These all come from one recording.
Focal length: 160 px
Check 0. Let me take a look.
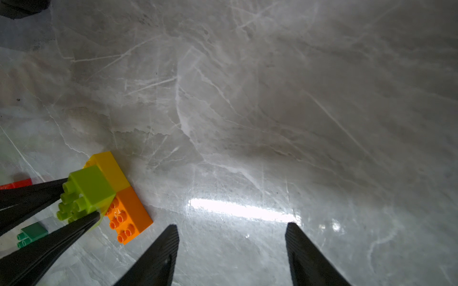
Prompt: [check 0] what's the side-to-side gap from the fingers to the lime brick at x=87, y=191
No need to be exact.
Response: 116 millimeters left

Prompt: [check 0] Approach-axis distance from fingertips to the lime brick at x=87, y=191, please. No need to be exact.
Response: Around 37 millimeters

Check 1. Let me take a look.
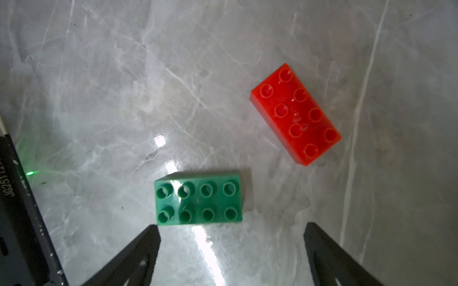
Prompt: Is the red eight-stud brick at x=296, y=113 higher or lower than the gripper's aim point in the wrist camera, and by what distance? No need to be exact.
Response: 54 millimeters up

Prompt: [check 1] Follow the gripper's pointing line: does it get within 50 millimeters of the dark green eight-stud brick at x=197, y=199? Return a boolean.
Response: True

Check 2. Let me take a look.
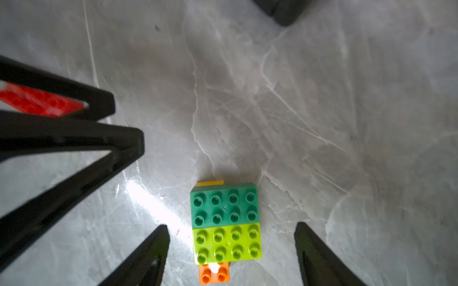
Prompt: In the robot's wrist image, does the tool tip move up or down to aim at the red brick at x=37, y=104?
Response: Up

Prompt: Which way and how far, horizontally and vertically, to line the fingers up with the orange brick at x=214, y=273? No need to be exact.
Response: 14 millimeters left; 97 millimeters down

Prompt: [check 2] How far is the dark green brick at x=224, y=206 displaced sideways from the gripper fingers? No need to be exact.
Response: 4 millimeters left

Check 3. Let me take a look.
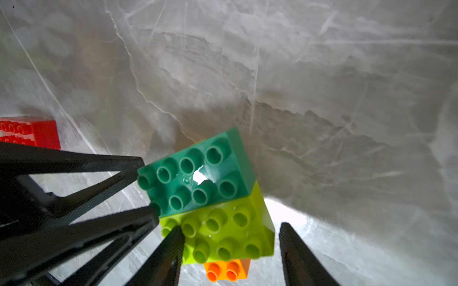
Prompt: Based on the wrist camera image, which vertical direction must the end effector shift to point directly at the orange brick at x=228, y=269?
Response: Down

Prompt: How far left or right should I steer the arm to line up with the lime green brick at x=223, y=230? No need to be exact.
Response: 3 millimeters left

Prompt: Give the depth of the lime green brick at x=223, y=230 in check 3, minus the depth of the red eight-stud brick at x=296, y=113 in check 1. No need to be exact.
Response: -26 millimeters

